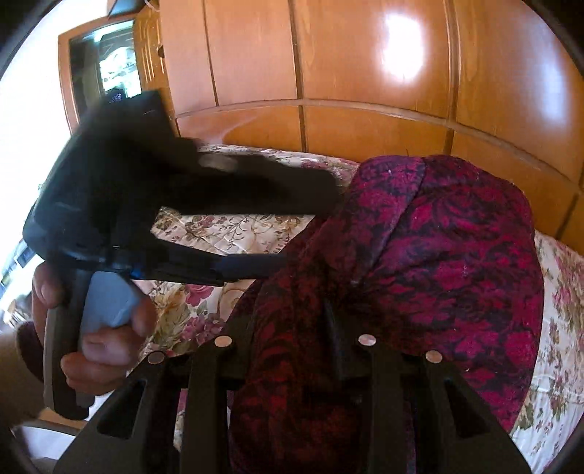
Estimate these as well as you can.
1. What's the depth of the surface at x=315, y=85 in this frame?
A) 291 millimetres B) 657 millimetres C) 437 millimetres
C
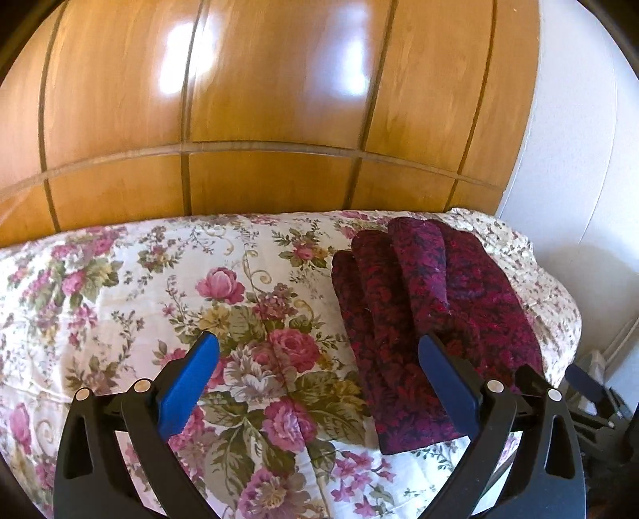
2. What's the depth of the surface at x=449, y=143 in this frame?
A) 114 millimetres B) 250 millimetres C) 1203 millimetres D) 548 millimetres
D
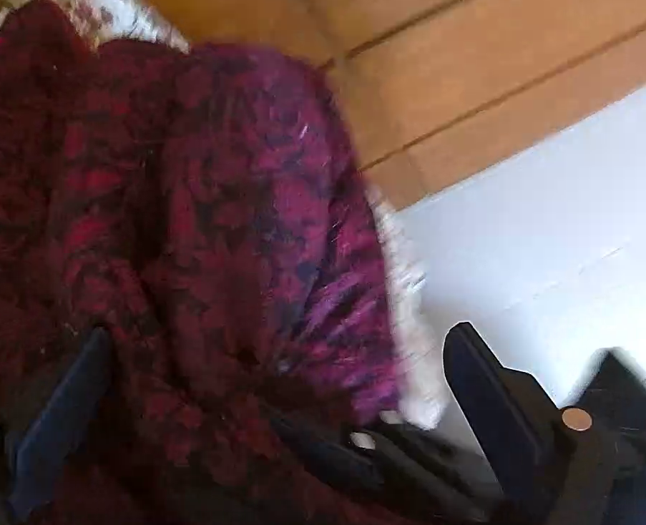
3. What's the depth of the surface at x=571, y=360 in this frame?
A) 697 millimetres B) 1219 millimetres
B
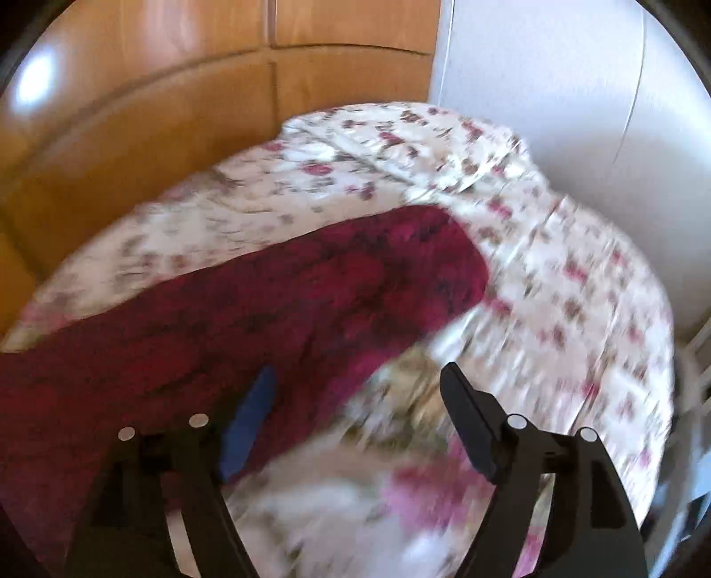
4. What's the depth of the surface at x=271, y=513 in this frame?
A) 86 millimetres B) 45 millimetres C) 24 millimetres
A
